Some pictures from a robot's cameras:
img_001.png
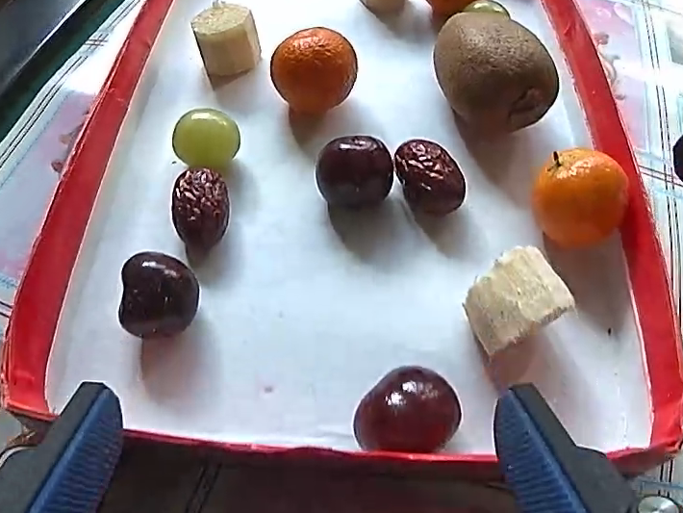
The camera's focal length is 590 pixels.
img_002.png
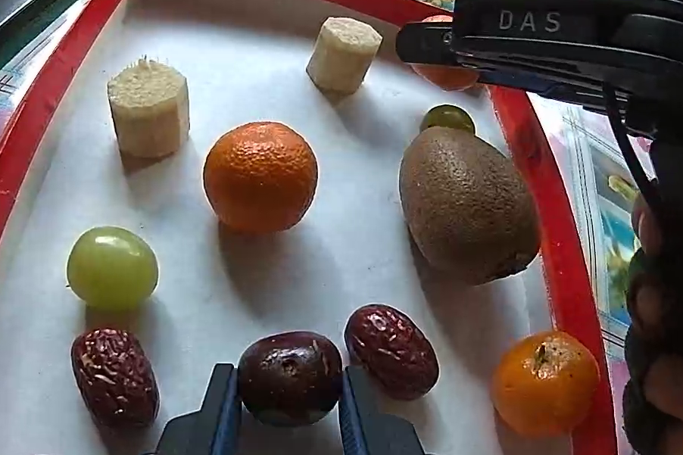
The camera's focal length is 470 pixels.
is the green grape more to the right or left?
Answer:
left
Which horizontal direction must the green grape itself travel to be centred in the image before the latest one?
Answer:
right
